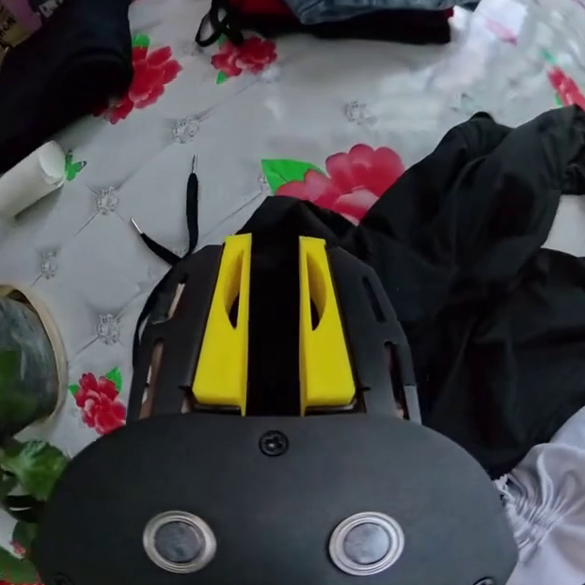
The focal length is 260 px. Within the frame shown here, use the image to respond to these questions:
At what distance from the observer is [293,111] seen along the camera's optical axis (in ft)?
0.771

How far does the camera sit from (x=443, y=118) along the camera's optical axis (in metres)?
0.235

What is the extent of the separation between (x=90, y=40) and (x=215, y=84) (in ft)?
0.553

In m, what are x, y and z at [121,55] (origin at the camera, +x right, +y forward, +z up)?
(-0.203, 0.182, 0.267)

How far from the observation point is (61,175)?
0.763ft

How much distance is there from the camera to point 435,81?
0.766ft

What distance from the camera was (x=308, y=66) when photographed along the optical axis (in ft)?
0.765

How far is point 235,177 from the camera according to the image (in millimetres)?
238

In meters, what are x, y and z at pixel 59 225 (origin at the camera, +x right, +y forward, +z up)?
(-0.290, 0.243, 0.068)

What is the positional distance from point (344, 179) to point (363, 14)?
0.231 metres

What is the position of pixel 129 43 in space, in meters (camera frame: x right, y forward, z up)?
(-0.231, 0.212, 0.335)

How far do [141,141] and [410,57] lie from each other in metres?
0.359

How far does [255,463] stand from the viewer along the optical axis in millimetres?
50

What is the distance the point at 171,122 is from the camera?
235mm

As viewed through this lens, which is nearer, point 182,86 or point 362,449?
point 362,449

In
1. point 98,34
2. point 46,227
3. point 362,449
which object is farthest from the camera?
point 46,227

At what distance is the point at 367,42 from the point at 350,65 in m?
0.058

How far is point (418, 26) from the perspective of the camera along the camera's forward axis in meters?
0.208

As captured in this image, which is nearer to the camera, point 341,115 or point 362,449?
point 362,449

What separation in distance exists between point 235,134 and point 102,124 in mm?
191

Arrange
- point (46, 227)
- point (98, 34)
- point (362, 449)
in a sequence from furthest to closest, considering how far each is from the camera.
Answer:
1. point (46, 227)
2. point (98, 34)
3. point (362, 449)

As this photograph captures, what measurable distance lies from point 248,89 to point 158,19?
24.9cm

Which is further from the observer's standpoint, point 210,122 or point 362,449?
point 210,122
